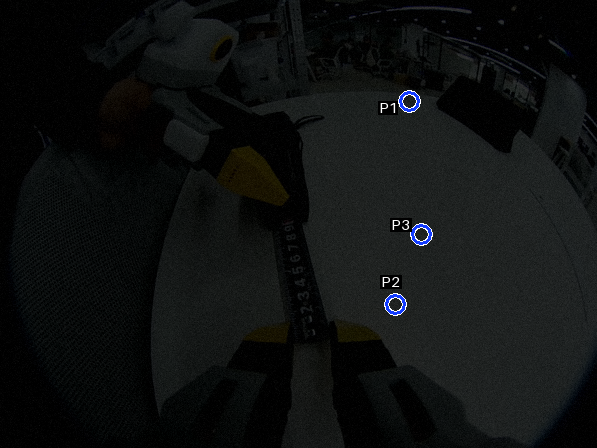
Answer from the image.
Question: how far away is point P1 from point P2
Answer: That's roughly 52 cm.

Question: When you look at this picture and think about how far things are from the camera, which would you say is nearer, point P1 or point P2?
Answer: Pretty sure it's point P2.

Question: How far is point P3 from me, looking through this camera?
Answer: Looks like 16 cm.

